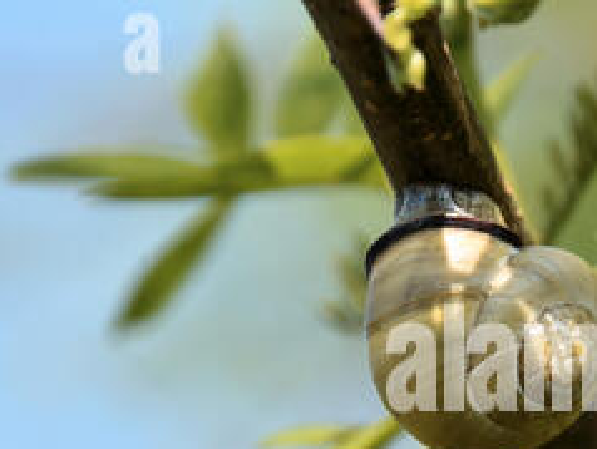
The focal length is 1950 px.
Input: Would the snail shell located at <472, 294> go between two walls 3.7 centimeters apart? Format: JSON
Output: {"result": true}
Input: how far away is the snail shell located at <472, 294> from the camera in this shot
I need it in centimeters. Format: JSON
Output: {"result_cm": 15.2}
